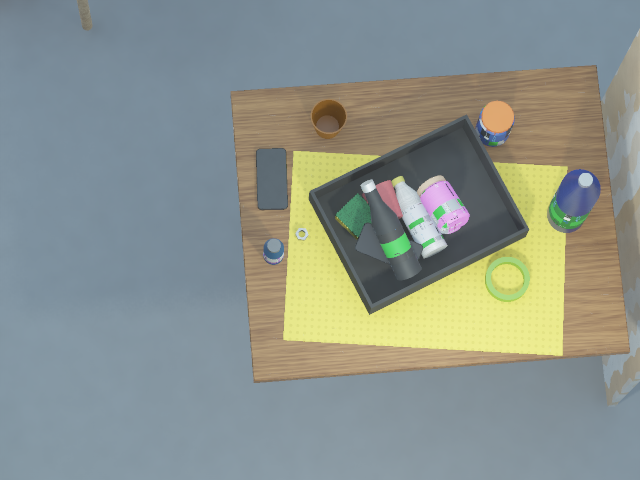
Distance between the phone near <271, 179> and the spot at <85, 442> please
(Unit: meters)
1.01m
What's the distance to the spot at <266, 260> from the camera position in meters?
5.21m
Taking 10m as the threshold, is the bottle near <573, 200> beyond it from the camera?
no
